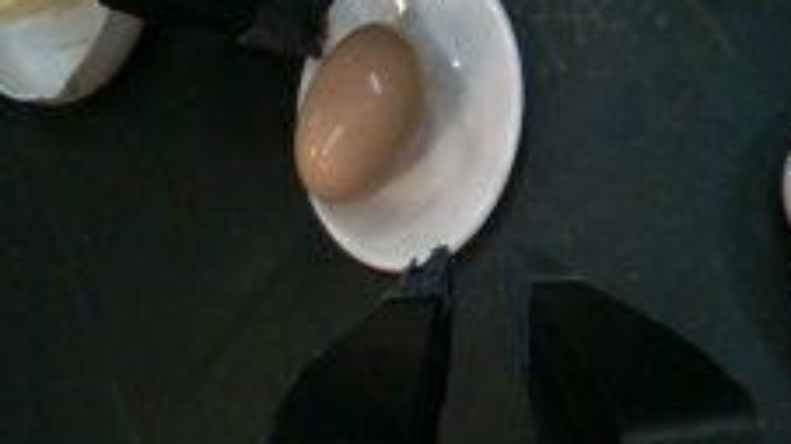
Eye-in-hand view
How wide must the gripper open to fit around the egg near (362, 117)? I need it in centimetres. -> ~4.4 cm
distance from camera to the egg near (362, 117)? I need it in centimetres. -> ~20.0 cm
